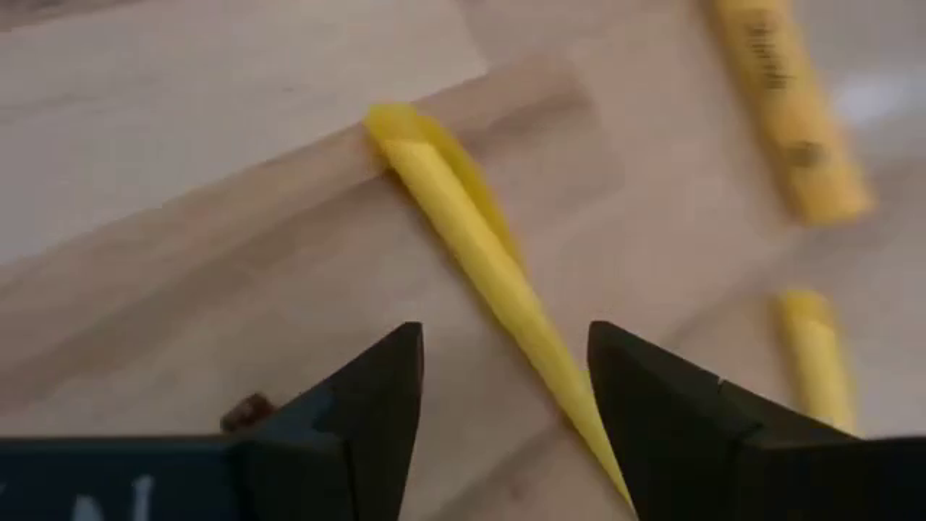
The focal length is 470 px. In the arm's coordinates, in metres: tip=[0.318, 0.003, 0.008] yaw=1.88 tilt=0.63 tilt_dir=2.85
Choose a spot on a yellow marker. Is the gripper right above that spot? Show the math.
Yellow marker: at (812, 154)
Spot straight below the gripper: (483, 346)
Offset right in the image ≈ 0.108 m
Offset up in the image ≈ 0.061 m
Image right, in the arm's axes = (cos(yaw), sin(yaw)) = (cos(1.88), sin(1.88)) = (-0.304, 0.953)
Image up, in the arm's axes = (-sin(yaw), cos(yaw)) = (-0.953, -0.304)
Move = offset right · image right + offset up · image up = 0.108 · (-0.304, 0.953) + 0.061 · (-0.953, -0.304) = (-0.091, 0.084) m
Target = tip + move = (0.318, 0.003) + (-0.091, 0.084) = (0.227, 0.087) m
Distance to move = √((-0.091)² + 0.084²) = 0.124 m
Lined up (within 0.02 m)? 0.124 ≥ 0.02, so no
